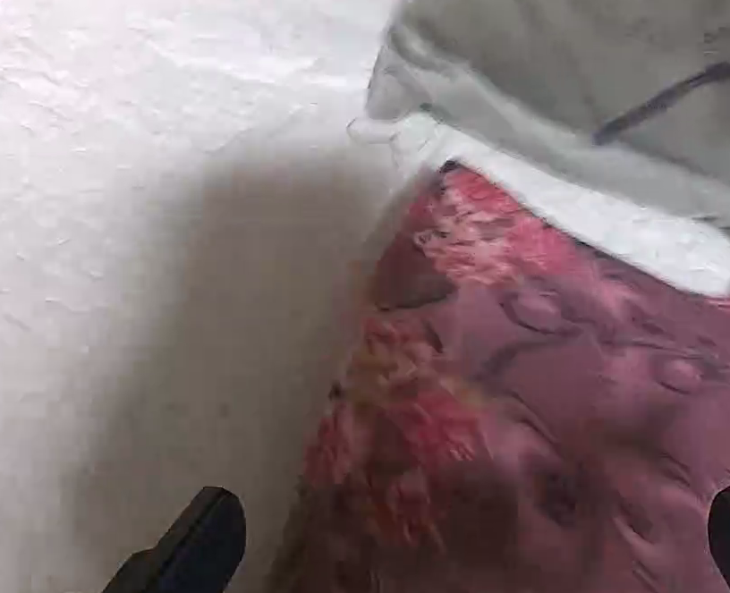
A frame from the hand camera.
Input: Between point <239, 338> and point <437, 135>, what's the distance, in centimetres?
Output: 11.3
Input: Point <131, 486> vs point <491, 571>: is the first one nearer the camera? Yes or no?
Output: No.
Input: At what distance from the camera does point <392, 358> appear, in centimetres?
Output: 14.4
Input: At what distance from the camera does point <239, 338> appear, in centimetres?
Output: 16.9
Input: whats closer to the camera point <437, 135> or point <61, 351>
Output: point <61, 351>
